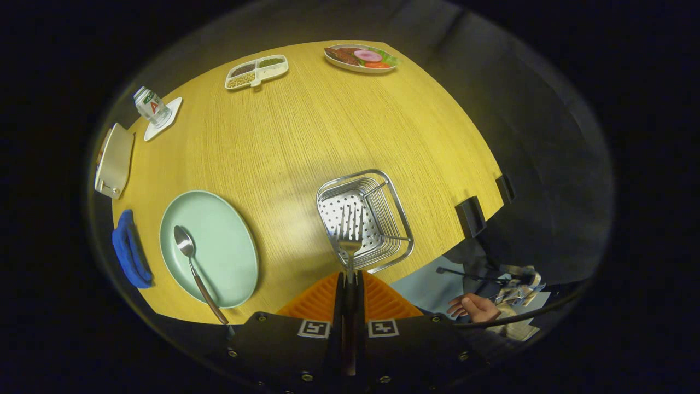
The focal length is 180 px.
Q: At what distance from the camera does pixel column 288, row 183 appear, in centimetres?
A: 25.4
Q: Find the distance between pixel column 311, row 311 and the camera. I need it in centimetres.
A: 8.2
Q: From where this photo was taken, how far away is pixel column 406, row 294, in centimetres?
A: 113.3
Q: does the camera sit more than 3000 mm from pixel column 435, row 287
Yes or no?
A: No
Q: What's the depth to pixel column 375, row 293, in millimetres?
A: 105
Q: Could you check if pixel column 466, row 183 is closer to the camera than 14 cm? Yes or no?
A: No
